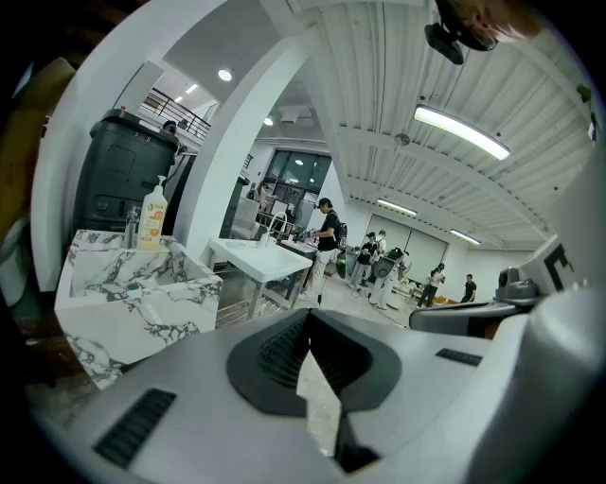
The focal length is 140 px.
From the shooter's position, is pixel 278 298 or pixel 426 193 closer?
pixel 278 298

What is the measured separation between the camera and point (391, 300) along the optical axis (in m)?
3.417

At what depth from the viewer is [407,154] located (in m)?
1.755

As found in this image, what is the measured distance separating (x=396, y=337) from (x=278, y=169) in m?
7.659

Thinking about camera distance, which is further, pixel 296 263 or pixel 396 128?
pixel 396 128

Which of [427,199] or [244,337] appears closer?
[244,337]

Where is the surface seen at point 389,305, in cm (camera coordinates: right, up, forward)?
(211.0, -167.1, 309.3)

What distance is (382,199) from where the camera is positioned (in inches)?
149.20

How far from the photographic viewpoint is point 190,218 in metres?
0.654

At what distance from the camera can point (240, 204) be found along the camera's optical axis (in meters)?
2.032

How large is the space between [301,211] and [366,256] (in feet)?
11.897

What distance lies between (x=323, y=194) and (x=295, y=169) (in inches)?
80.13

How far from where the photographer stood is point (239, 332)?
6.7 cm

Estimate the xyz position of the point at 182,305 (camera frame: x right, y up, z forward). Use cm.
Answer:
(-34.6, -18.6, 30.4)

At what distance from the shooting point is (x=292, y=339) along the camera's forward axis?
0.266 ft

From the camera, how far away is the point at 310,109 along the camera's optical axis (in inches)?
152.55

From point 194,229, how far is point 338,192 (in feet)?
18.243
